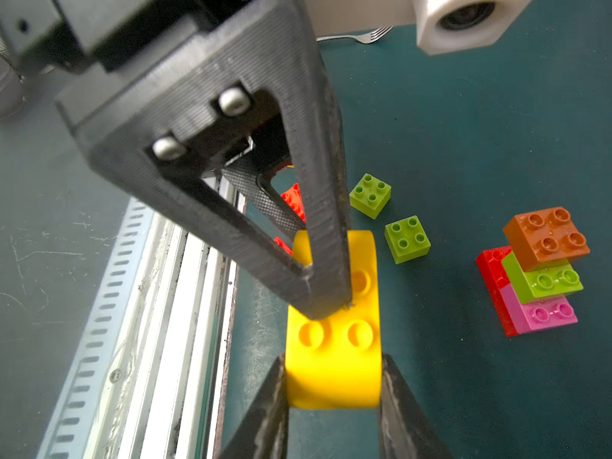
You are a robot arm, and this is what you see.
camera-to-yellow round-topped lego brick located at (332, 358) distance (millimetres):
85
the point at (596, 65) ↔ the yellow round-topped lego brick located at (332, 358) distance (millimetres):
504
depth at the point at (596, 65) (millimetres):
312
the point at (181, 345) depth (millimetres):
251
nearest pick (the point at (100, 321), the point at (342, 412)):
point at (342, 412)
